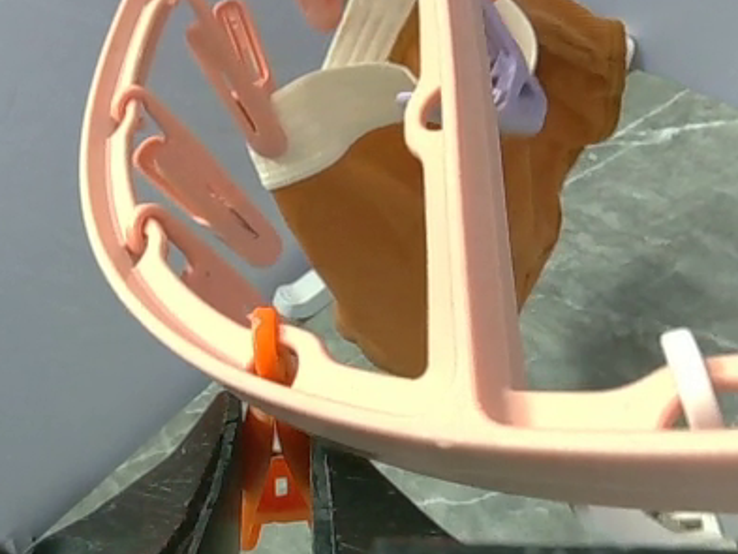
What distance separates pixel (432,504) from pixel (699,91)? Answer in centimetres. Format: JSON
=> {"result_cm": 38.6}
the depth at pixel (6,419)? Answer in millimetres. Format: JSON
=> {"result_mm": 603}
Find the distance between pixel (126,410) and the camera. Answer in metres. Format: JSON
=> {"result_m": 0.659}
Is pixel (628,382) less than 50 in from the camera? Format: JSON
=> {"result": true}
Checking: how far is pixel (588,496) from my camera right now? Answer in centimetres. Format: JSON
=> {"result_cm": 9.3}
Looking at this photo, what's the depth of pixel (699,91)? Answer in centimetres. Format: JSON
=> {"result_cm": 61.1}
